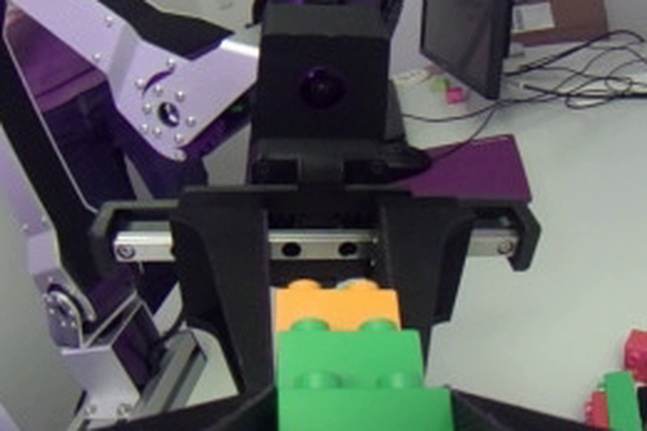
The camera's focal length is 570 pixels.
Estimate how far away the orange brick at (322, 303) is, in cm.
14.5
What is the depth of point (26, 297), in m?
1.321
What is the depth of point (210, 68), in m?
0.247
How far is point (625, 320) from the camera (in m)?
0.418
